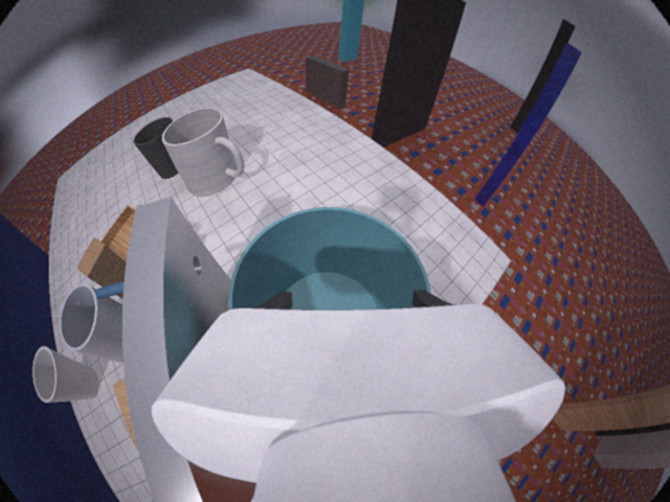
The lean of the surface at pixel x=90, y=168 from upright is 90 deg.
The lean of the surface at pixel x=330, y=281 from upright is 90 deg.
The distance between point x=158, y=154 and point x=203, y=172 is 10.2 centimetres.
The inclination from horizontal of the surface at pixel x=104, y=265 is 90 deg.
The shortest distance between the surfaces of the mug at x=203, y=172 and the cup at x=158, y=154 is 1.5 centimetres.
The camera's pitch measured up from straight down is 29 deg.
